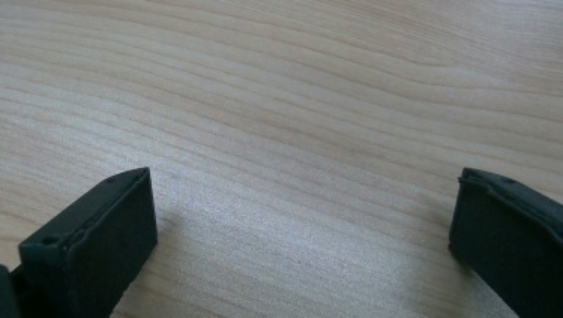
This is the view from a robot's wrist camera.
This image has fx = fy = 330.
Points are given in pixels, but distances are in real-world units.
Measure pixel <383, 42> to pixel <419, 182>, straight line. 0.063 m
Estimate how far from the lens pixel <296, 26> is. 0.139 m
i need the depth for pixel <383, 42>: 0.136 m
